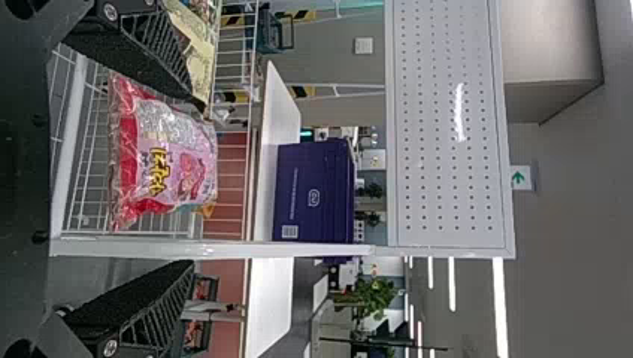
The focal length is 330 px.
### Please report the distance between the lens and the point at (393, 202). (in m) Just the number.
0.52

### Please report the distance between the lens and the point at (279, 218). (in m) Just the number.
1.41

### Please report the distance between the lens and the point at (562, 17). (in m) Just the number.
2.17

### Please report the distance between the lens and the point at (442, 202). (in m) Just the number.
0.51

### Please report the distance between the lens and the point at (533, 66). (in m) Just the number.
2.14

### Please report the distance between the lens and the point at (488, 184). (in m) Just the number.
0.51

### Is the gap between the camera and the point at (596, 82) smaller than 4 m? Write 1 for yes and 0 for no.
1

